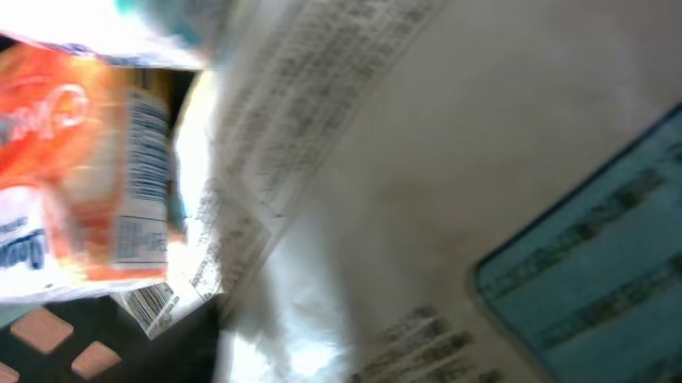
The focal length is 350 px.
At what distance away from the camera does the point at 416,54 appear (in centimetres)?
6.2

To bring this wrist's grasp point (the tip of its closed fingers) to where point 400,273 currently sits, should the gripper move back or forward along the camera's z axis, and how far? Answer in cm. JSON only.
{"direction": "back", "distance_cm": 3.0}

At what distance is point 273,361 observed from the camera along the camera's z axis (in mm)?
83

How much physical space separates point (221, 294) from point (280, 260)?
0.02 metres

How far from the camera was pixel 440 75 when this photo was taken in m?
0.06

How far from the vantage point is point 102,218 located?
79mm

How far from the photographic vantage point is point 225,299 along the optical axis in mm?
88

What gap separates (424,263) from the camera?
6.3 centimetres

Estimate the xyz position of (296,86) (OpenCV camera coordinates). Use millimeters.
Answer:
(-10, -22, 71)

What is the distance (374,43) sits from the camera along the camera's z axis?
6.5 cm

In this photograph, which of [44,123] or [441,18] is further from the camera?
[44,123]

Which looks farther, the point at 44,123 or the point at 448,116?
the point at 44,123

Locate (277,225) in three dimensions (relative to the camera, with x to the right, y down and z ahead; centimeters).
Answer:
(-1.5, 0.7, 7.7)

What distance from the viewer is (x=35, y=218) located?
0.253ft

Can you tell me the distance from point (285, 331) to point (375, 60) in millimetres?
62

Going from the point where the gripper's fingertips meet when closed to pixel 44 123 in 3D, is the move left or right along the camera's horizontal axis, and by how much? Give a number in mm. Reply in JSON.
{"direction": "left", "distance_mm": 71}

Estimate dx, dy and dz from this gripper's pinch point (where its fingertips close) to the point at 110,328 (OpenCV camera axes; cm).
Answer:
(-10.6, 2.9, 6.2)

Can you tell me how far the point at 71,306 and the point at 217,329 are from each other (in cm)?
11.4

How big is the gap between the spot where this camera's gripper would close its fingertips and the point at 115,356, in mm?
122

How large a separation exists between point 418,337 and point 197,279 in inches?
2.41

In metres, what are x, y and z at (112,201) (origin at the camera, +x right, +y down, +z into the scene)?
(-0.054, 0.002, 0.080)

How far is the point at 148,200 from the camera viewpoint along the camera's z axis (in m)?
0.08
